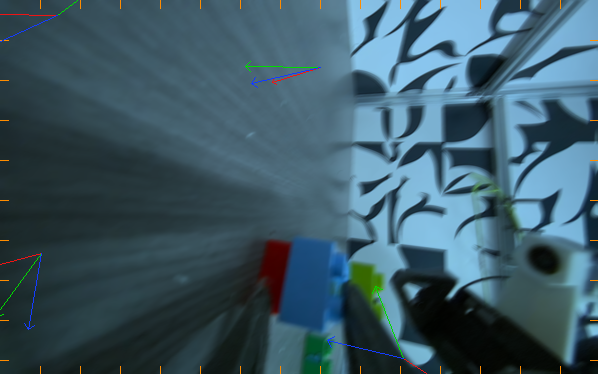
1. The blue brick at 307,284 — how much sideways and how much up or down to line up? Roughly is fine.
right by 1 mm, up by 14 mm
